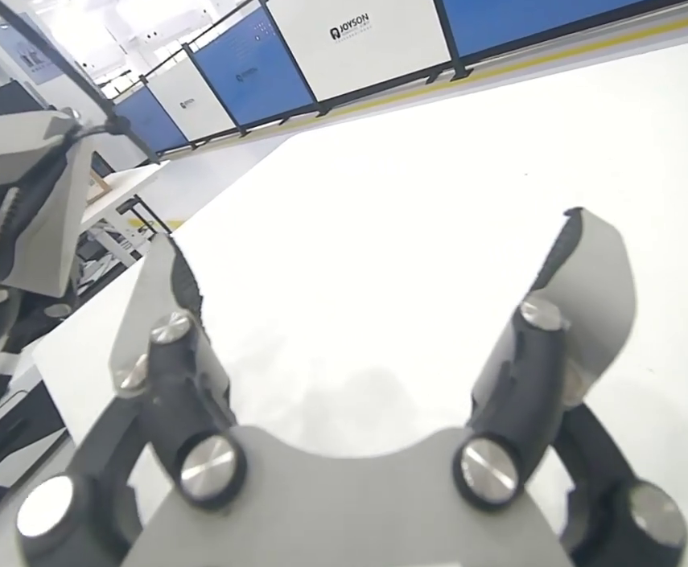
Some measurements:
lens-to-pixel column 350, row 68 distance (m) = 2.63
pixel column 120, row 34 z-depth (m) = 5.17
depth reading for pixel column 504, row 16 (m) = 1.82
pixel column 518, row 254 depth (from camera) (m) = 0.25
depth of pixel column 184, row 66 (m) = 3.50
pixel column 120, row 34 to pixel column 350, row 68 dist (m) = 4.85
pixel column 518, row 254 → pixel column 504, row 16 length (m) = 2.35
